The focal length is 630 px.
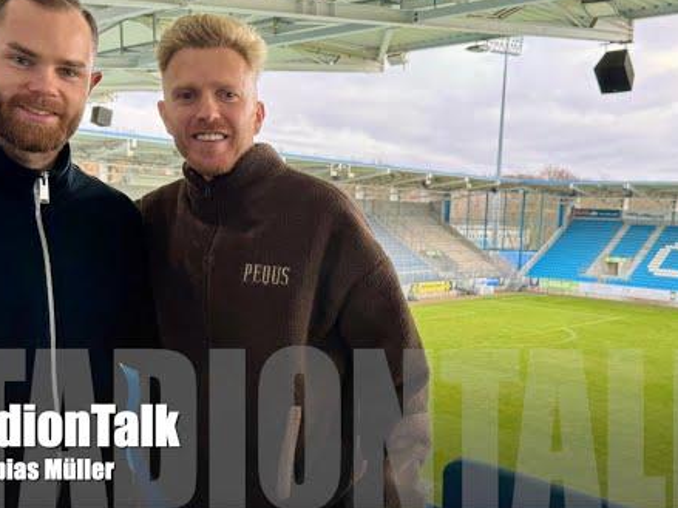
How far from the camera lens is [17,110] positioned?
1.48 m

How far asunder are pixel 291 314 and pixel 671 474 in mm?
7669

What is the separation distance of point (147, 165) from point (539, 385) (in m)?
15.9

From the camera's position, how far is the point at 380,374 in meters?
1.59

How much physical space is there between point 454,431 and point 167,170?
1703 cm

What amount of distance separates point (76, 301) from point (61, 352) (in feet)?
0.42

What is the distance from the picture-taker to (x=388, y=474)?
158 centimetres

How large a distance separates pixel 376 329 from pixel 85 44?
0.99 metres

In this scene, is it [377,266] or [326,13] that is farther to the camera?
[326,13]

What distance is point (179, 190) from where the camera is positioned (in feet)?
5.86

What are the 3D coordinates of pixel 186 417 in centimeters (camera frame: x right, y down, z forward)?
(-38, 41, 160)

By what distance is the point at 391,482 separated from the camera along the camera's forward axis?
1585 mm

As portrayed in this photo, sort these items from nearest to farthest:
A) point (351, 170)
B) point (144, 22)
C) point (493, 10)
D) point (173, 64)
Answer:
point (173, 64) → point (493, 10) → point (144, 22) → point (351, 170)

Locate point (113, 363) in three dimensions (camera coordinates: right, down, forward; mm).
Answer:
(-577, 280, 1651)

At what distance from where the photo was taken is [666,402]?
1106 cm

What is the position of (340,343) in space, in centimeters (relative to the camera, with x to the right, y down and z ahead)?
(0, 23, 164)

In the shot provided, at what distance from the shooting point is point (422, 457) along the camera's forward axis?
1.60 metres

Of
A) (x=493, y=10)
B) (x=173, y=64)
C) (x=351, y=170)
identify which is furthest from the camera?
(x=351, y=170)

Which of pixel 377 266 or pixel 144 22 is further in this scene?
pixel 144 22

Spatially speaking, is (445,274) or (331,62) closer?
(331,62)

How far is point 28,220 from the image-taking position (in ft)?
5.17

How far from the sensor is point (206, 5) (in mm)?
5322

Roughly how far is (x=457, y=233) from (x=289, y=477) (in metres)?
32.2
